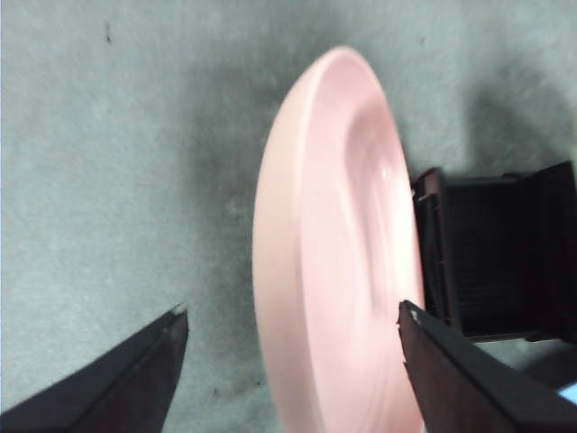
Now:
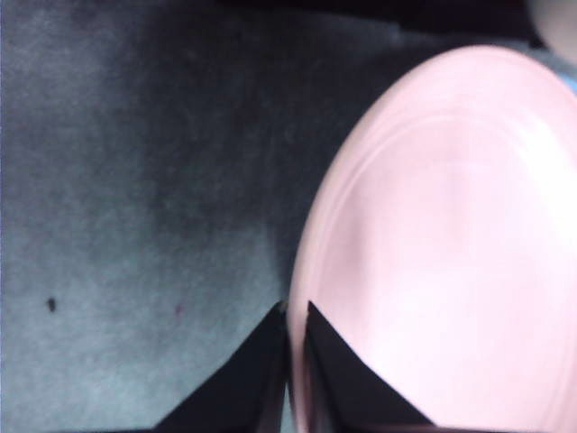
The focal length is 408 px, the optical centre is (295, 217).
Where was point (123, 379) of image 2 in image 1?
out of view
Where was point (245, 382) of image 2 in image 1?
on the gripper
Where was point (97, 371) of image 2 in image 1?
out of view
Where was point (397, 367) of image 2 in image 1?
out of view
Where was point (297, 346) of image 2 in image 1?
moved
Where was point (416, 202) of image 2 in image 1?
out of view
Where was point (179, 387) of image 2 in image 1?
out of view
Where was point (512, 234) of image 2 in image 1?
out of view
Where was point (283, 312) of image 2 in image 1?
on the gripper
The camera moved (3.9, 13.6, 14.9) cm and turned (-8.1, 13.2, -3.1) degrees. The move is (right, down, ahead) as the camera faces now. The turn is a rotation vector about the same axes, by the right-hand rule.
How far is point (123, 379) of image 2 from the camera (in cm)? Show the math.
In image 1: out of view, so can't triangulate
Estimated depth ≈ 15.3 cm
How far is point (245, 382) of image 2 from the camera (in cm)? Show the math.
In image 1: it moves with the camera, so can't triangulate
Estimated depth ≈ 8.0 cm
